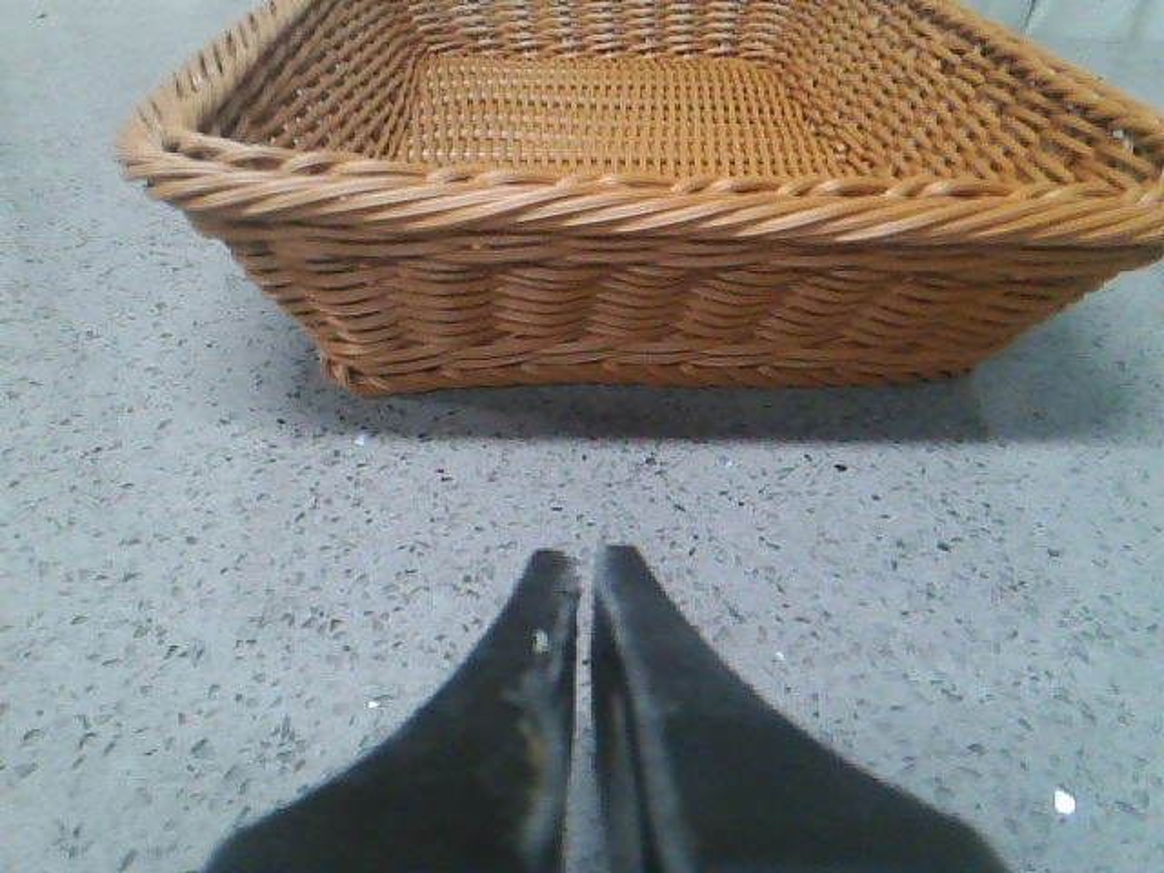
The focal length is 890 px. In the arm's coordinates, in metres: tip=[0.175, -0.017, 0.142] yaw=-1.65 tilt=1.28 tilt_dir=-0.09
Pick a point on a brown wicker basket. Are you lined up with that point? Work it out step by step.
Brown wicker basket: pixel (639, 202)
Spot straight below the gripper: (557, 821)
Error right in the image ≈ 0.009 m
Error up in the image ≈ 0.083 m
Image right, in the arm's axes = (cos(yaw), sin(yaw)) = (cos(-1.65), sin(-1.65)) = (-0.079, -0.997)
Image up, in the arm's axes = (-sin(yaw), cos(yaw)) = (0.997, -0.079)
Move = error right × image right + error up × image up = 0.009 × (-0.079, -0.997) + 0.083 × (0.997, -0.079) = (0.082, -0.016) m
Goal = tip + move = (0.175, -0.017) + (0.082, -0.016) = (0.257, -0.033) m
Length of the move = √(0.082² + (-0.016)²) = 0.084 m
Lined up (within 0.02 m)? 0.084 ≥ 0.02, so no
